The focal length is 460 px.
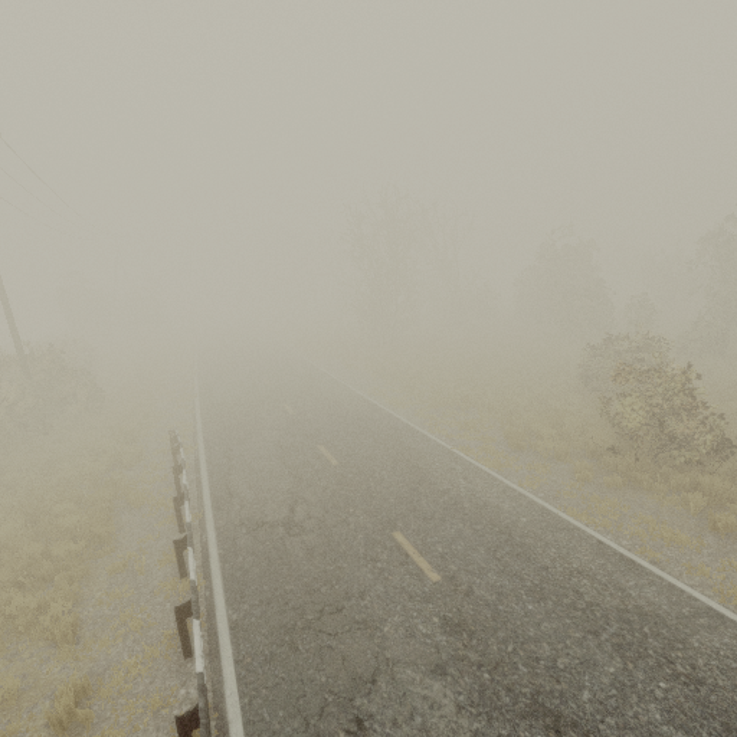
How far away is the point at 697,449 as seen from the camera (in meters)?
11.7

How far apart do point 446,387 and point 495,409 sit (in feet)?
13.5

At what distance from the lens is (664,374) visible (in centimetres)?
1164

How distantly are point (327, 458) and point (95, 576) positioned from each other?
650 centimetres

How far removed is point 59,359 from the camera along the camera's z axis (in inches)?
849

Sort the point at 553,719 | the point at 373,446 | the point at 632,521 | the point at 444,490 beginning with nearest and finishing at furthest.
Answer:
1. the point at 553,719
2. the point at 632,521
3. the point at 444,490
4. the point at 373,446

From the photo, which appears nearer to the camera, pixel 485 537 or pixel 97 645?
pixel 97 645

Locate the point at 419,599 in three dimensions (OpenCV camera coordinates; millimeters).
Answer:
(856, 3902, 7594)

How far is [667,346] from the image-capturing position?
1743 centimetres

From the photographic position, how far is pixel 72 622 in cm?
767

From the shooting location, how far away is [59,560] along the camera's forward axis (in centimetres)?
961

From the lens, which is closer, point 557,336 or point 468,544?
point 468,544

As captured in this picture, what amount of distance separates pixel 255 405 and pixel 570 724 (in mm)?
17162

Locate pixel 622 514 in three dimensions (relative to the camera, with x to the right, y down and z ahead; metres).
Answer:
(5.67, 3.29, 10.19)

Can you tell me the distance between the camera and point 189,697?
635 centimetres

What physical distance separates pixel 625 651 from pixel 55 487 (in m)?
15.5

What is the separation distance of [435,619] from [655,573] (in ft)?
13.4

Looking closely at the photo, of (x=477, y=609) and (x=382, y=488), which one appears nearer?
(x=477, y=609)

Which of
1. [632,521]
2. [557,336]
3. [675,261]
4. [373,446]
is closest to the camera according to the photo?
[632,521]

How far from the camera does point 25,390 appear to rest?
19.3 m

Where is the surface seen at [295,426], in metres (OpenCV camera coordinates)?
(-2.72, 2.22, 17.09)

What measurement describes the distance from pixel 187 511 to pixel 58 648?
305 cm

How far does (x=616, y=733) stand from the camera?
518 cm
